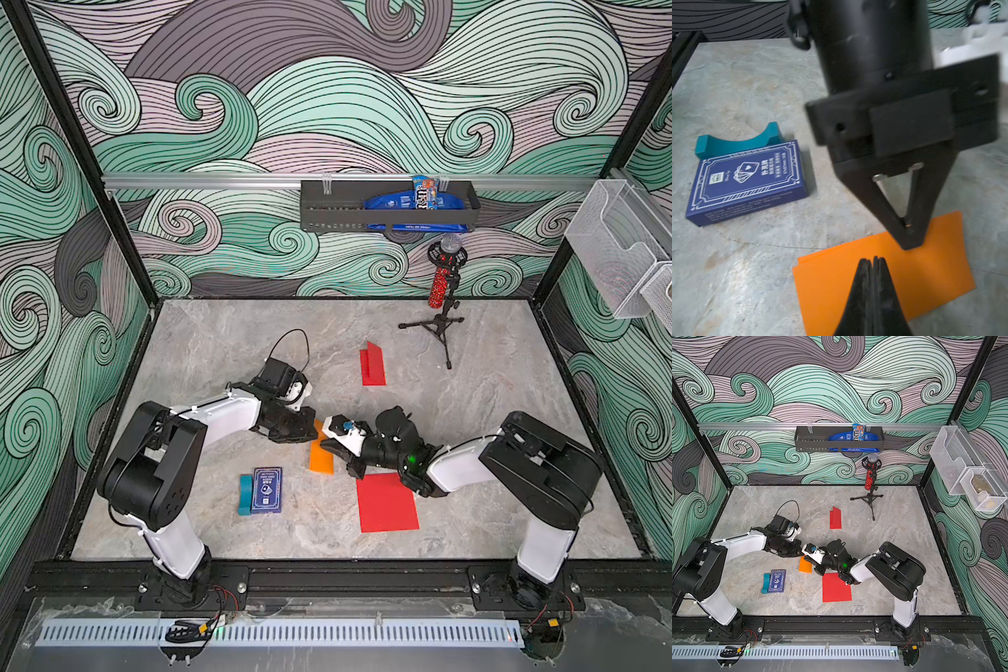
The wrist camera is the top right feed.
viewer distance to the point at 818,18 (mm) = 78
depth excess of the blue card box near 750,180 over the paper near 930,276 (mm) = 60
distance from camera to the point at 874,160 (mm) = 87
true distance the point at 805,25 to the paper near 930,276 (mm) = 158
the point at 949,278 depth from viewpoint (mm) = 128
